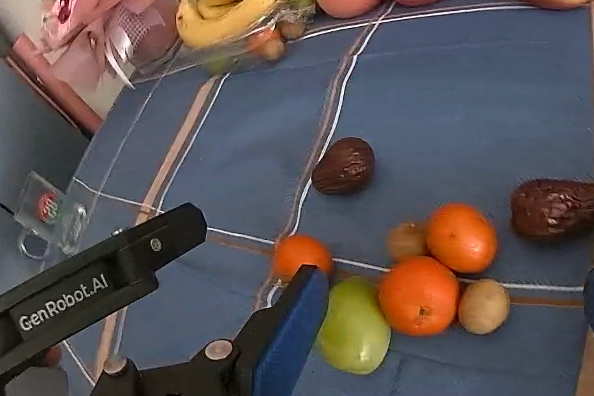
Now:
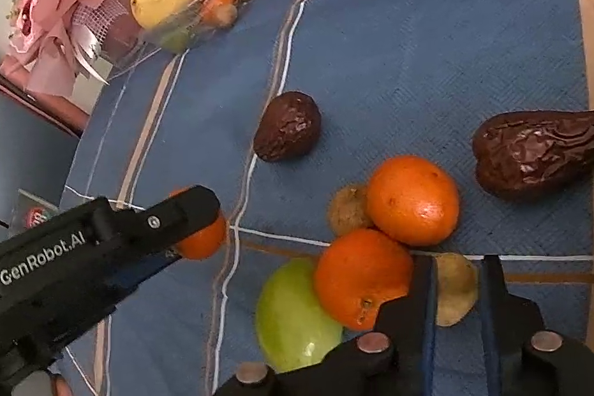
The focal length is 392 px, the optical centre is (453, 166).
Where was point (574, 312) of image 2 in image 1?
[577, 327]
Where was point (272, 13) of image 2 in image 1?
[322, 59]
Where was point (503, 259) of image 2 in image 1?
[526, 288]
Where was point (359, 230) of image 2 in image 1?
[419, 257]
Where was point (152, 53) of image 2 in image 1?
[184, 68]
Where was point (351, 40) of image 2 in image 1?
[403, 99]
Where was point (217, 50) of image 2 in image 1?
[263, 81]
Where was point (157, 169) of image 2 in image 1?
[193, 182]
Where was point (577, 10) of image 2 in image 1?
out of view
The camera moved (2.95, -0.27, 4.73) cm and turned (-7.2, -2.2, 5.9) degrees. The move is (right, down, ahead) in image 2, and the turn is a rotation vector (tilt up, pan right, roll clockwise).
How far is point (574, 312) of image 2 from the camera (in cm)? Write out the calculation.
In image 1: (577, 327)
Lens distortion: too large to triangulate
Estimated depth ≈ 12.7 cm
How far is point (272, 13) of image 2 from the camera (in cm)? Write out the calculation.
In image 1: (322, 59)
Lens distortion: too large to triangulate
Estimated depth ≈ 28.4 cm
